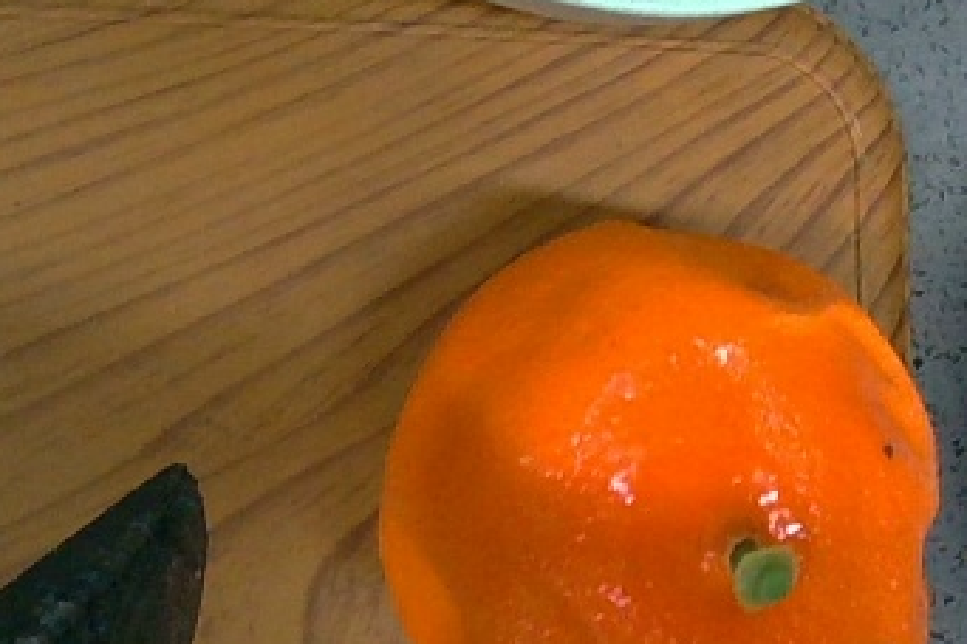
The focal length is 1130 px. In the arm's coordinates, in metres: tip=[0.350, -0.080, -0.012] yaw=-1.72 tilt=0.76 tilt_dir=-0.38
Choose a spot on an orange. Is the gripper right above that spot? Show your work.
Orange: pixel (654, 504)
Where the gripper would land: (611, 516)
Gap right in the image ≈ 0.005 m
Gap up in the image ≈ 0.002 m
Image right, in the arm's axes = (cos(yaw), sin(yaw)) = (cos(-1.72), sin(-1.72)) = (-0.149, -0.989)
Image up, in the arm's axes = (-sin(yaw), cos(yaw)) = (0.989, -0.149)
Move = gap right · image right + gap up · image up = 0.005 · (-0.149, -0.989) + 0.002 · (0.989, -0.149) = (0.001, -0.005) m
Goal = tip + move = (0.350, -0.080) + (0.001, -0.005) = (0.351, -0.085) m
Length of the move = √(0.001² + (-0.005)²) = 0.005 m
Lined up (within 0.02 m)? 0.005 < 0.02, so yes
